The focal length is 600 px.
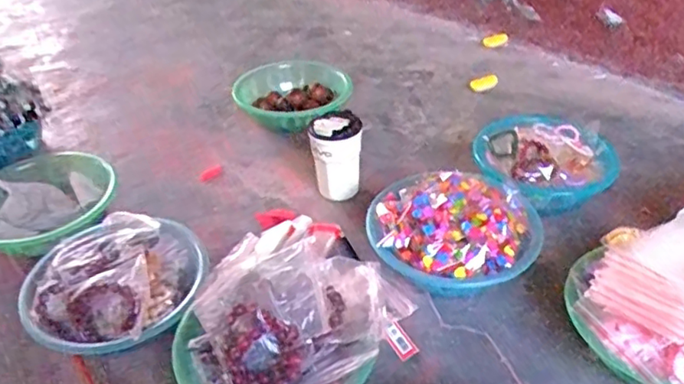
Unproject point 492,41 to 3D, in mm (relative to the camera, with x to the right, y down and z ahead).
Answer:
(376, -375, 1492)

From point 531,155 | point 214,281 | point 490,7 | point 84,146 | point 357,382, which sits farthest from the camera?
point 490,7

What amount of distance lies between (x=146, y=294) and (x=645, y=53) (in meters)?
1.162

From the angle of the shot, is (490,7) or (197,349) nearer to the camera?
(197,349)

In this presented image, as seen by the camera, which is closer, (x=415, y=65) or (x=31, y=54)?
(x=415, y=65)

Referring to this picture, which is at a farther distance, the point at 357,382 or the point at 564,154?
the point at 564,154

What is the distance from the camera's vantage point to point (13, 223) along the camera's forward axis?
1.039 metres

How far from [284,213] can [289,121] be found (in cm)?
23.6

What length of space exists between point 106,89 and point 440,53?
80.1 cm

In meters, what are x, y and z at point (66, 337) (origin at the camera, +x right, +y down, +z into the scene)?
(-0.349, 0.185, 0.761)

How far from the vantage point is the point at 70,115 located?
4.529 feet

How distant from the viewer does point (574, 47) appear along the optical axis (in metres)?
1.436

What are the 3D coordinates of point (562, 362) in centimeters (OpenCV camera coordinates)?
(27.7, 21.5, 75.2)

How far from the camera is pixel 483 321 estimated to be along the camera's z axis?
2.641ft

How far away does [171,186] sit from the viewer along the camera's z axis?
1293mm

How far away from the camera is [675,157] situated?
42.85 inches

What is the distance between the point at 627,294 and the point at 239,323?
442mm

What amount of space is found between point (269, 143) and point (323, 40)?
55.0 cm

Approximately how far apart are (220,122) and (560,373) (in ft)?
2.781

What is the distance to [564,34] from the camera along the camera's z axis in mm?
1442

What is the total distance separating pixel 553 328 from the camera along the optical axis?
0.799m

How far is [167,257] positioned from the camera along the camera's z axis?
87.1cm

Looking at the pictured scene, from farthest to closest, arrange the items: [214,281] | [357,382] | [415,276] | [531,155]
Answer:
[531,155] → [415,276] → [214,281] → [357,382]
